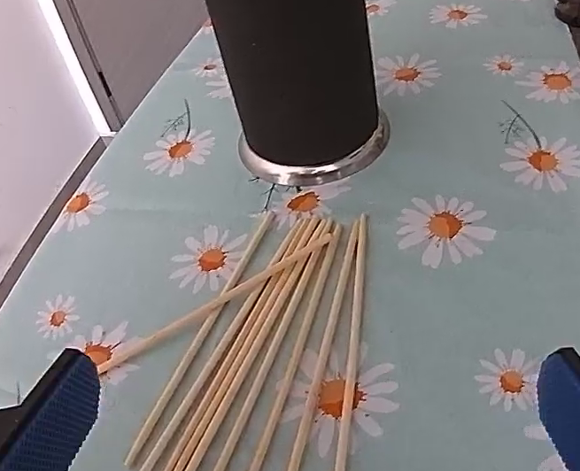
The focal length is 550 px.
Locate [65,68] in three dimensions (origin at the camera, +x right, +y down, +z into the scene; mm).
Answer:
(-808, -586, 1766)

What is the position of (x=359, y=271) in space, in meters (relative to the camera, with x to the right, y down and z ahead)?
(0.042, 0.022, 0.330)

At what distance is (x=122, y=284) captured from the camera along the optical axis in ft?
1.198

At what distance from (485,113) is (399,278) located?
17.7 cm

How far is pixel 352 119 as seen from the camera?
37.8 centimetres

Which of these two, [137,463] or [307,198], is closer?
[137,463]

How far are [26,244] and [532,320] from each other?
1.765 meters

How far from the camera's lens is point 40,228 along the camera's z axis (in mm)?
1749

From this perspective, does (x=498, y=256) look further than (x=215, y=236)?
No

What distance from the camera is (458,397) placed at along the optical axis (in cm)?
26.5

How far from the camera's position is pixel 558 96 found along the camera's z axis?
408mm

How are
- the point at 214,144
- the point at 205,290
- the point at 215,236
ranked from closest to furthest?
the point at 205,290 < the point at 215,236 < the point at 214,144

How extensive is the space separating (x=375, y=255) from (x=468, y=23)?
321 millimetres

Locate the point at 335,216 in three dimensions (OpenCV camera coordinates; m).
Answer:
(0.031, -0.013, 0.369)

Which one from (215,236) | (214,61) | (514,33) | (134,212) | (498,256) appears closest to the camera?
(498,256)

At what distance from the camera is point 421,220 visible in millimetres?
352

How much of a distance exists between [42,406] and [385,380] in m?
0.221

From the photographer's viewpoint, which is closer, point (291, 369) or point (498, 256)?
point (291, 369)

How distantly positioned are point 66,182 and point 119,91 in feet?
1.263

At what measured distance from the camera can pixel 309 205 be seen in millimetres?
382

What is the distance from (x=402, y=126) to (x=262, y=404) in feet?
0.813

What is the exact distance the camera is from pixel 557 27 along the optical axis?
19.05 inches

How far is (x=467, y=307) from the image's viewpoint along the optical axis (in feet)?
0.984
